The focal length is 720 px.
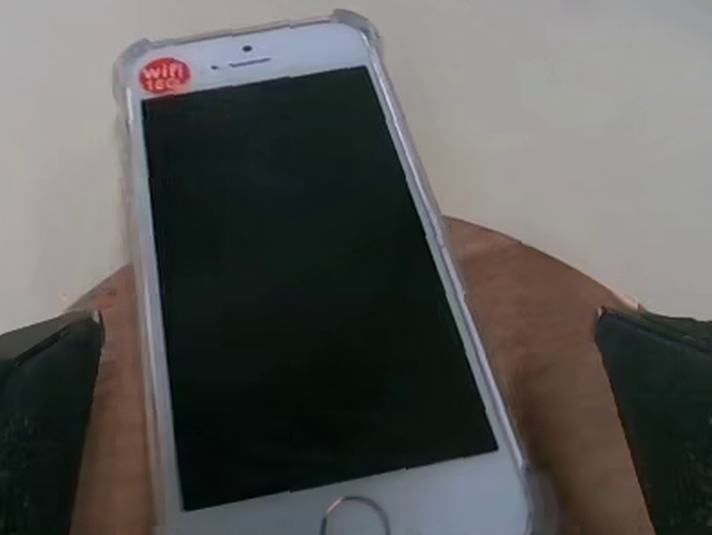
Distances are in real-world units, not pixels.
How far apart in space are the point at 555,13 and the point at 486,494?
0.140m

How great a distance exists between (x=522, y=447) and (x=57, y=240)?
108mm

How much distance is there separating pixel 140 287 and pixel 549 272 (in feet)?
0.258

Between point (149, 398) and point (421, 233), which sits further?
point (421, 233)

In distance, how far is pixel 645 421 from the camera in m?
0.092

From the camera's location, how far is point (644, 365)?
0.303 feet

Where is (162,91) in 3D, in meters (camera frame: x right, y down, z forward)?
(-0.043, -0.039, 0.154)

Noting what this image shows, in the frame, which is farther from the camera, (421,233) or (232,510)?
(421,233)

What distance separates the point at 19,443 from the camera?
7.0 centimetres

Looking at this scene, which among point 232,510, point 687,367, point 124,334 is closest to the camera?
point 687,367

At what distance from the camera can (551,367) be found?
133 mm

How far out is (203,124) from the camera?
0.150 meters

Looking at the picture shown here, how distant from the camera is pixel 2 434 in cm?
6.6

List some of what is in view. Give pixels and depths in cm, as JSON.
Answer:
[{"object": "phone", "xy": [299, 292], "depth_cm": 12.8}]

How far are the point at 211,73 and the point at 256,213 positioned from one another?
40 millimetres

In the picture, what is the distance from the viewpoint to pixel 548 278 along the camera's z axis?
0.143 m

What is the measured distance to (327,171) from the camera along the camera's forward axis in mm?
145

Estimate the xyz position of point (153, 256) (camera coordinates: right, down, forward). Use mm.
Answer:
(-38, -2, 130)
